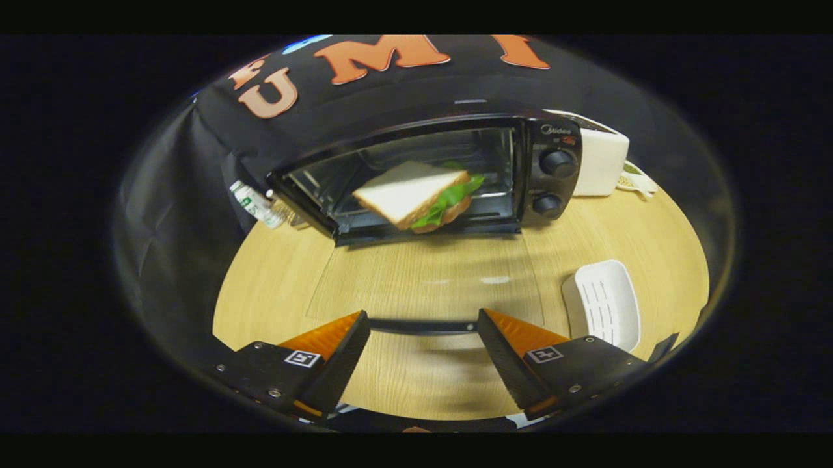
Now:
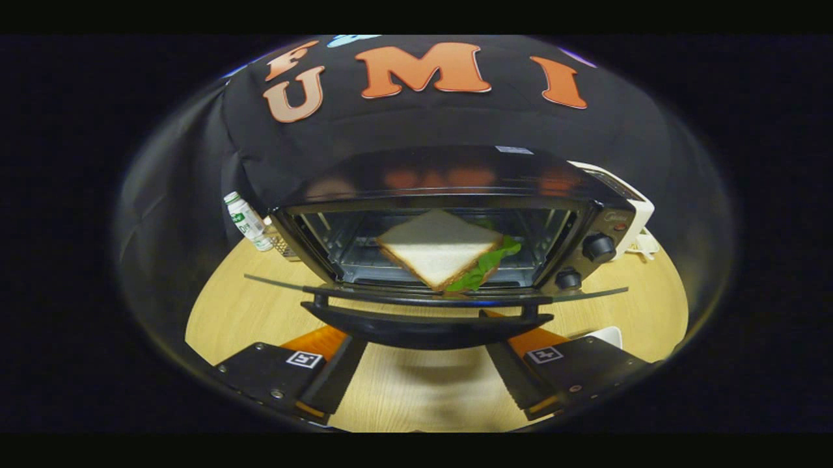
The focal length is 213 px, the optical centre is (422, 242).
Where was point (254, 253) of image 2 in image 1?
[267, 231]
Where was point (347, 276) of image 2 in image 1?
[342, 228]
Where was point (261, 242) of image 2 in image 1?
[271, 219]
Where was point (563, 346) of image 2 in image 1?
on the gripper
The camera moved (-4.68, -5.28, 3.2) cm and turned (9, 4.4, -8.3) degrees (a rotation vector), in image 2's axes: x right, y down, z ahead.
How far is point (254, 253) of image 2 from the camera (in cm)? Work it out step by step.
In image 1: (267, 231)
Lens distortion: too large to triangulate
Depth: about 47.0 cm
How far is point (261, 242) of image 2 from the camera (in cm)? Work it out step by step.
In image 1: (271, 219)
Lens distortion: too large to triangulate
Depth: about 46.0 cm
